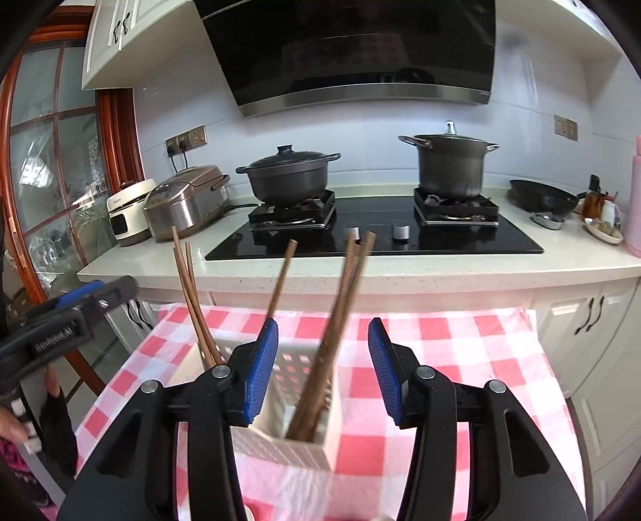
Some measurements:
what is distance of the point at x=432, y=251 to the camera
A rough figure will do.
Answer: 46cm
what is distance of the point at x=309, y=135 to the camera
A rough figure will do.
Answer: 87cm
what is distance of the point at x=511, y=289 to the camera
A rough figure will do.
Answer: 37cm
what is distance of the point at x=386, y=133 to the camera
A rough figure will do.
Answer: 81cm
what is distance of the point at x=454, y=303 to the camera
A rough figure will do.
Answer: 42cm
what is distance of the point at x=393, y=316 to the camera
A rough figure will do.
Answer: 45cm
